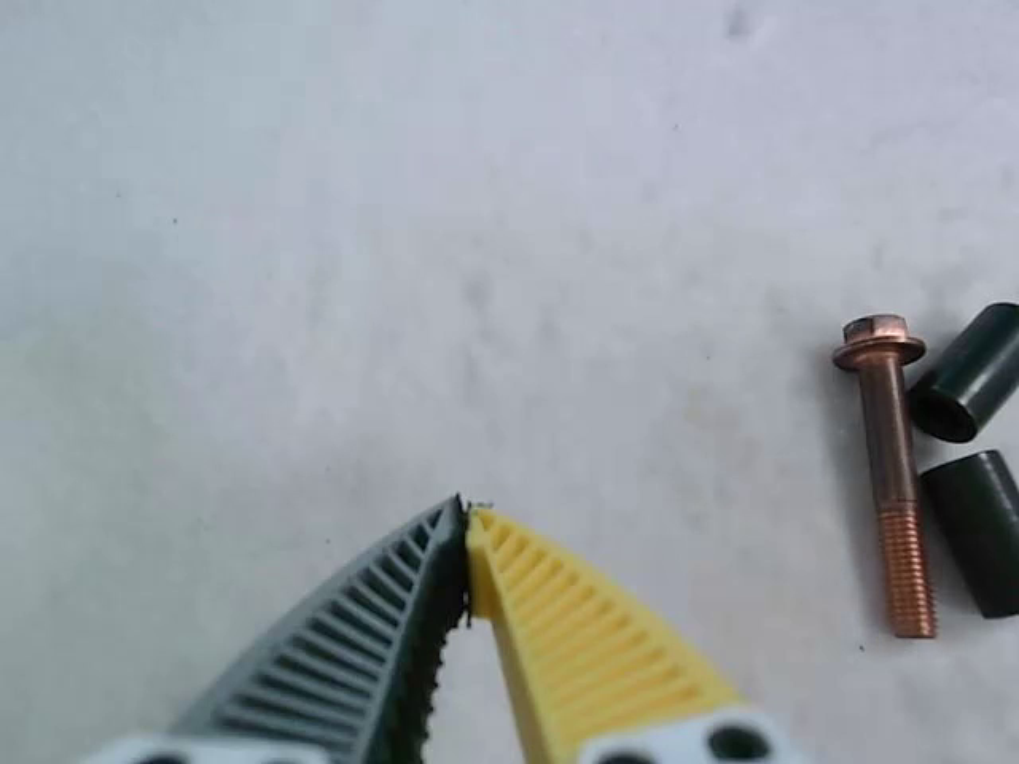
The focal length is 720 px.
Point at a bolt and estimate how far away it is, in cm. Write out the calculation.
Position in the image: (890, 479)
Edge pixels: (877, 315), (889, 622)
Size in the image = √((889 − 877)² + (622 − 315)²) = 307 px
True size ≈ 7.1 cm
Depth = focal length × true size / size in the image = 720 × 7.1 / 307 = 16.7 cm
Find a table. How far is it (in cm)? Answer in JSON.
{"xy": [400, 239], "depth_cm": 20.5}
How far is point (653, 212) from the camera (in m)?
0.20
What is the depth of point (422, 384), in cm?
18.7
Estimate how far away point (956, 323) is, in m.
0.19
